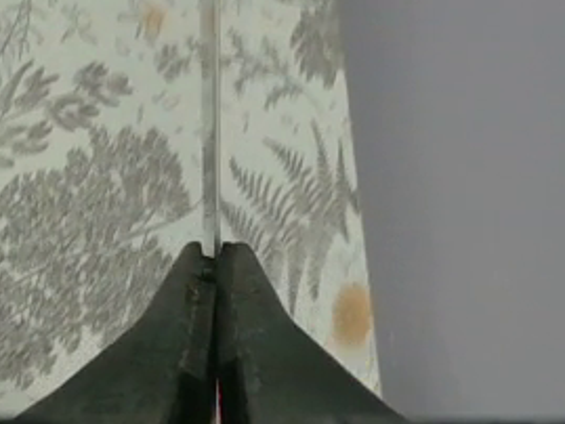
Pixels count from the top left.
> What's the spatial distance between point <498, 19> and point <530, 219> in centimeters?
11.4
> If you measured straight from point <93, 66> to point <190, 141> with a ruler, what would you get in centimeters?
6.7
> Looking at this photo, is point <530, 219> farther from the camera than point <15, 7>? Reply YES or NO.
YES
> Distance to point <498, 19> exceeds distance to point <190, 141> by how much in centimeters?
7.2
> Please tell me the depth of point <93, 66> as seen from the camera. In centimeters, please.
38.8
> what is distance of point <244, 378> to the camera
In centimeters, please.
8.9
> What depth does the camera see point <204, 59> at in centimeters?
44.2
